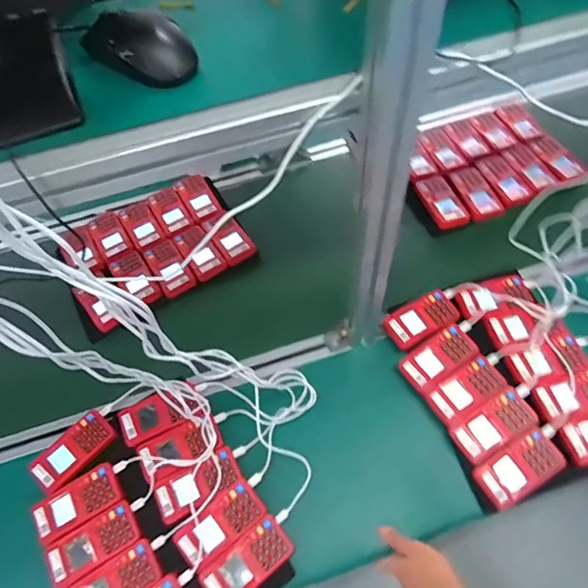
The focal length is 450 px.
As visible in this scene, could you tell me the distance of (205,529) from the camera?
0.622 meters

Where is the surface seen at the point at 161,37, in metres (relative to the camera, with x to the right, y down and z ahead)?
(-0.106, -0.205, 0.365)

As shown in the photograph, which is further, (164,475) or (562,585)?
(562,585)

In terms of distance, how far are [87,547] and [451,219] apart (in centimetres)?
81.4

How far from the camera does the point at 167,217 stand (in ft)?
2.983

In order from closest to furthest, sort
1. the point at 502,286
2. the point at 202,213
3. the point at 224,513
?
the point at 224,513 < the point at 502,286 < the point at 202,213

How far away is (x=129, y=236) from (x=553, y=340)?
2.575 feet

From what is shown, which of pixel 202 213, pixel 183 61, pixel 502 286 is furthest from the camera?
pixel 202 213

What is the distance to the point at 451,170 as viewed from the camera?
94.5cm

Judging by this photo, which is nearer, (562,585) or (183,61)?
(183,61)

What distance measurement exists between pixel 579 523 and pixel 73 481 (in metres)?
1.268

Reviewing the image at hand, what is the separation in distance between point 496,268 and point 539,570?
914 millimetres

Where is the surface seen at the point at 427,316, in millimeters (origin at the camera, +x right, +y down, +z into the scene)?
(230, 39, 770)

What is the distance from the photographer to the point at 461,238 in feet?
2.791

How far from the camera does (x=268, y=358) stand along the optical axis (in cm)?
79.6

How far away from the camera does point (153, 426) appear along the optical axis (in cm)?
70.4

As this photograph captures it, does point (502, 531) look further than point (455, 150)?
Yes

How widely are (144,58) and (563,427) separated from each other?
0.712 metres

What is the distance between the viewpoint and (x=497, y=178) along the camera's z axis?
92.6cm

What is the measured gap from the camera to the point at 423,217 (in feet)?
2.996

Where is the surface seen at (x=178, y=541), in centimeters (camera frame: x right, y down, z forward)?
(-15.6, 33.7, 61.0)

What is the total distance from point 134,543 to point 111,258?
0.489 meters

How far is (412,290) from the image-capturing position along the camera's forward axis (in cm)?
86.9
